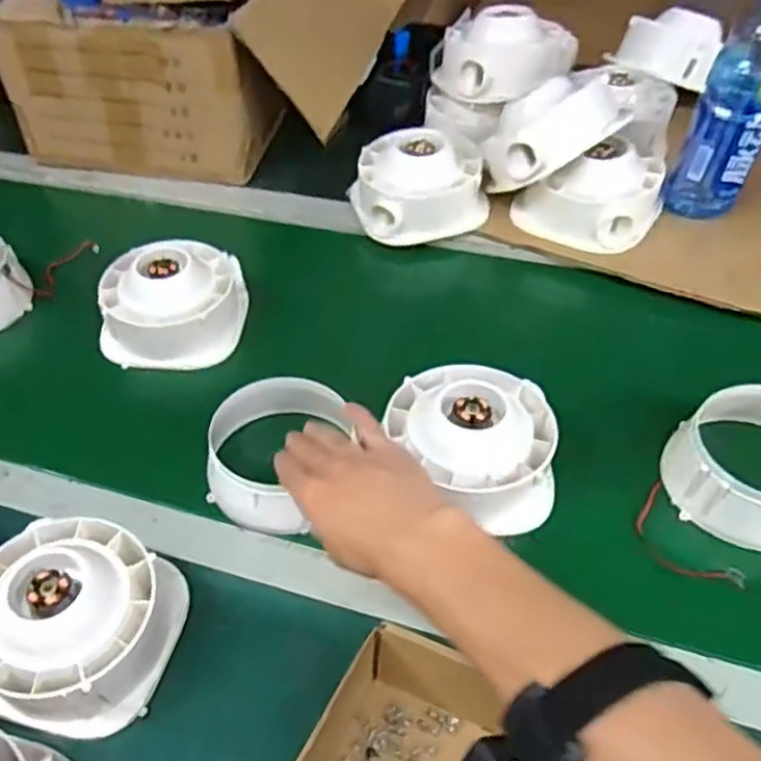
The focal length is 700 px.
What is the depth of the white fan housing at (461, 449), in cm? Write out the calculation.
Opposite edges: (381, 425), (558, 425)
Actual size ≈ 13.8 cm
Apparent size = 558 - 381 = 177 px
Distance = focal length * actual size / apparent size = 700 * 13.8 / 177 = 54.6 cm
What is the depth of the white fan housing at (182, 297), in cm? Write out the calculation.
Opposite edges: (97, 303), (249, 303)
Actual size ≈ 14.7 cm
Apparent size = 249 - 97 = 152 px
Distance = focal length * actual size / apparent size = 700 * 14.7 / 152 = 67.7 cm
